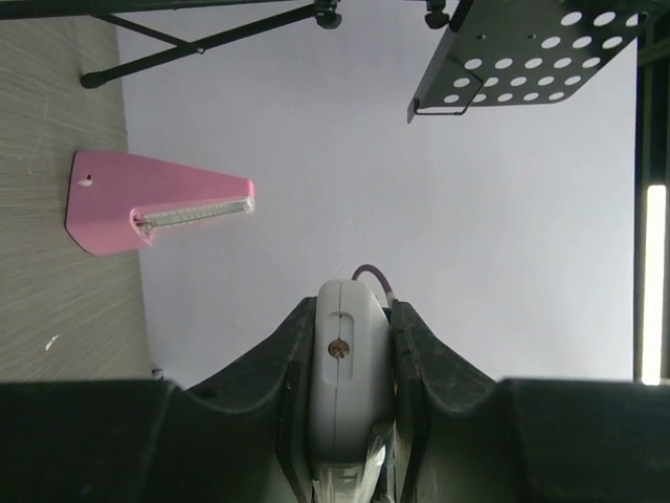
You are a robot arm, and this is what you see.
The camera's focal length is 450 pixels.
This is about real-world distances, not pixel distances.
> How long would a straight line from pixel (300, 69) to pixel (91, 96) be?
321 mm
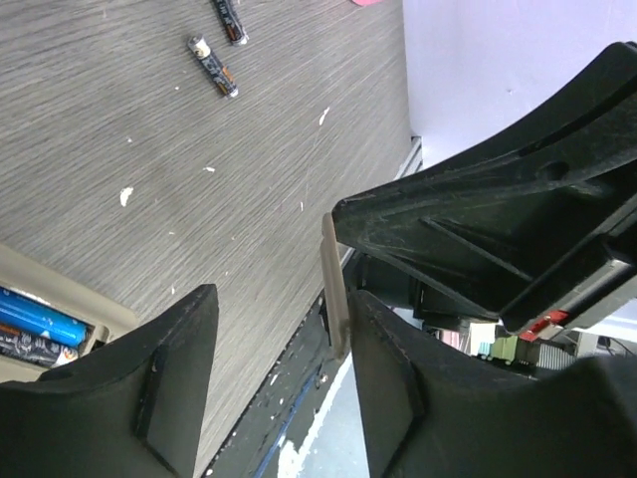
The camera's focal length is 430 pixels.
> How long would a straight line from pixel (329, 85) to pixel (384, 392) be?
357 mm
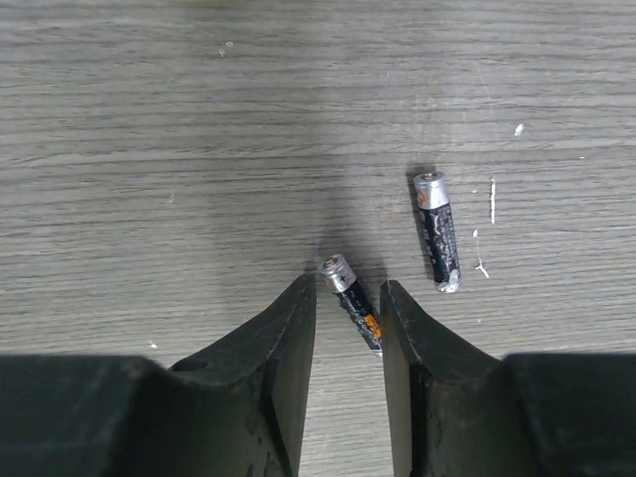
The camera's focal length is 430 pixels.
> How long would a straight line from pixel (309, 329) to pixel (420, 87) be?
81 mm
